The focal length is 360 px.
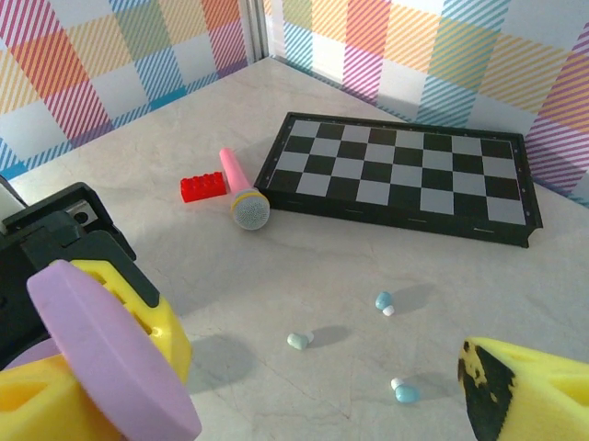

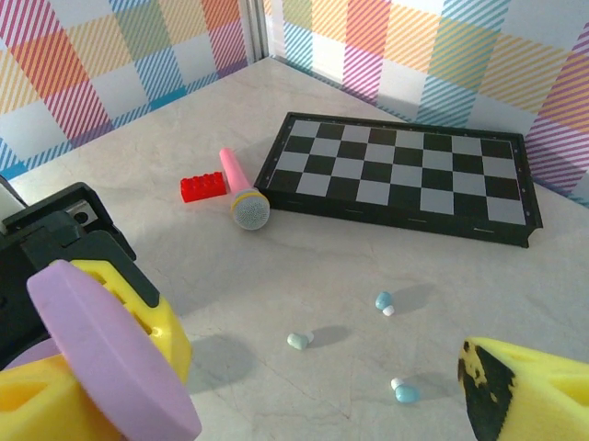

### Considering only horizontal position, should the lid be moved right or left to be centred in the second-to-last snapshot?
right

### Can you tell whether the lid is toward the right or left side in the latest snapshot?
left

